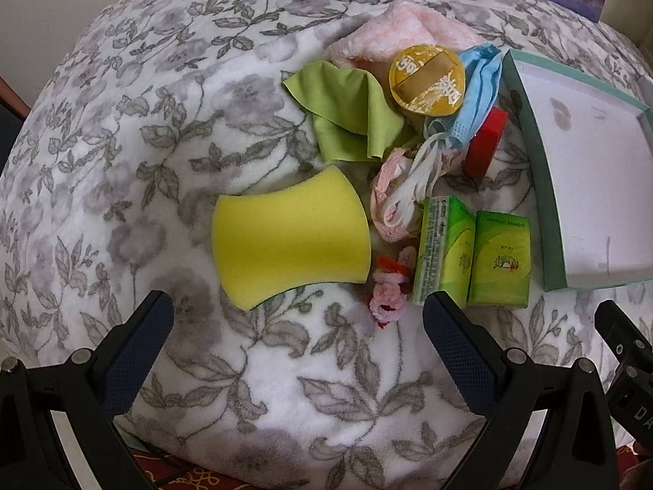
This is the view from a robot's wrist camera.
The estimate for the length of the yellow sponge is 4 inches.
